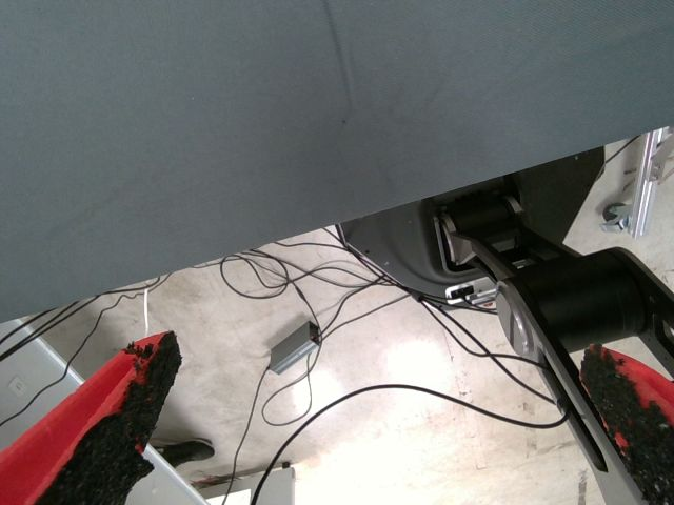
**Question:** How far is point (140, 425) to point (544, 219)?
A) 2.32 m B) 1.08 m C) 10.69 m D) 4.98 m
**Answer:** B

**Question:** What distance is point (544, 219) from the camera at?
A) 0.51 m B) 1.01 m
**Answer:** B

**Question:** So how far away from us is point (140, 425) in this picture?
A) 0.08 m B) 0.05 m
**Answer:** A

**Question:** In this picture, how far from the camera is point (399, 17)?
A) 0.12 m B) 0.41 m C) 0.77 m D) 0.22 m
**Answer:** D

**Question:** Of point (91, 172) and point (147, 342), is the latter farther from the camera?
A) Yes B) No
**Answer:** B

